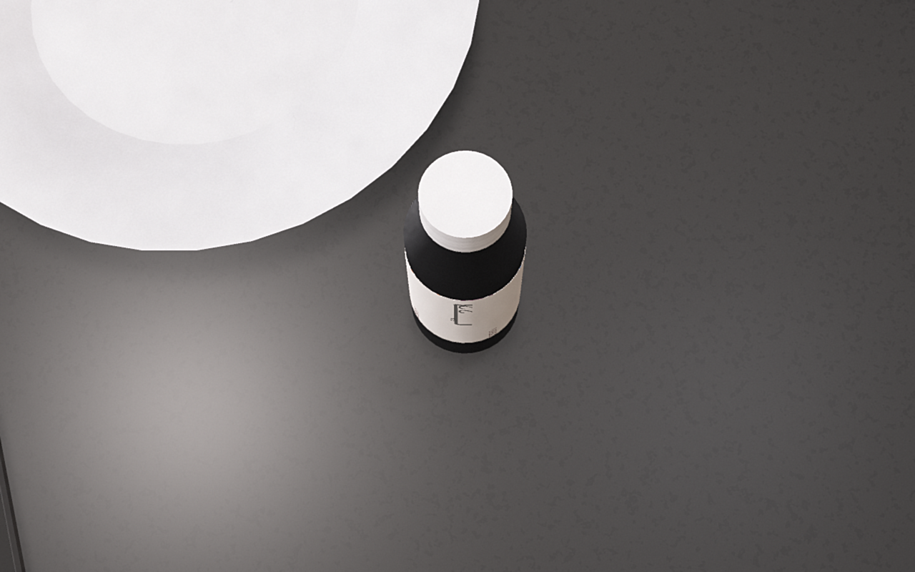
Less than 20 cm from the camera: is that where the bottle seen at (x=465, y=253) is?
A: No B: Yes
A: No
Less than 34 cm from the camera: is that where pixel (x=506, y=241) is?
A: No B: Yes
A: No
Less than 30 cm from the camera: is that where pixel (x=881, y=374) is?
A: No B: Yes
A: No
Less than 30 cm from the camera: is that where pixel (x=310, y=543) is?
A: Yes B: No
B: No
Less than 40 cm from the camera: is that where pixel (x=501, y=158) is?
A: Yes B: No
B: No
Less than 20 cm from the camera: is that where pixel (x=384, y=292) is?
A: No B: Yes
A: No
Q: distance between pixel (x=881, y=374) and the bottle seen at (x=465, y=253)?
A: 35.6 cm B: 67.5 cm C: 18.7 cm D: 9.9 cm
C: 18.7 cm
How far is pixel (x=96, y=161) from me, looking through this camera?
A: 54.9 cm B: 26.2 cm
A: 54.9 cm
